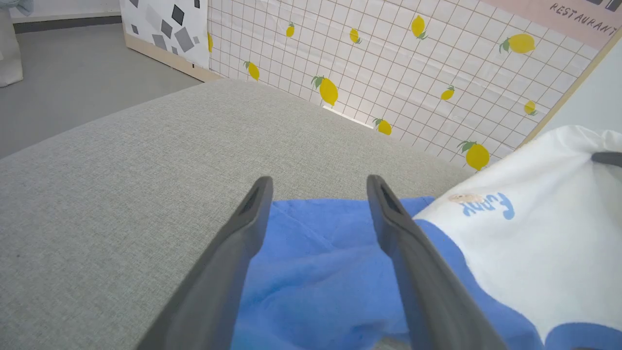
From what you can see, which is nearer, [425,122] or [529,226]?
[529,226]

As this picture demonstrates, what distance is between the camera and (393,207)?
0.092 m

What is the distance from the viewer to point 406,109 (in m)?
0.854

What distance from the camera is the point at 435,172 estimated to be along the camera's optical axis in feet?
1.159

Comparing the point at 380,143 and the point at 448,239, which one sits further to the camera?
the point at 380,143

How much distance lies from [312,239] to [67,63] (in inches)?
59.01

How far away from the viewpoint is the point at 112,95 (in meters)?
0.937

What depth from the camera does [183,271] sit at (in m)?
0.170

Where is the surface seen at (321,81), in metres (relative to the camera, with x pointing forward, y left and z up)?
(0.925, -0.045, 0.330)

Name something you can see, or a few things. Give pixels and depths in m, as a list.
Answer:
- lemon-print panel (388, 59): 0.794 m

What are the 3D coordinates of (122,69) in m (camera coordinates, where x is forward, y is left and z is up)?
(1.110, 0.902, 0.468)

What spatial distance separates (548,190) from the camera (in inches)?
9.11

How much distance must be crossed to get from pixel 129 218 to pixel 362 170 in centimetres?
24.5

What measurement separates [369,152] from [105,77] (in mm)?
1263

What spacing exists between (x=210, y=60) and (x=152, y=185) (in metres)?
1.042

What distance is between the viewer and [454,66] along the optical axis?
731 millimetres

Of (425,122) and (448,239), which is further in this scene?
(425,122)

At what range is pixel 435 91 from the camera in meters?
0.788
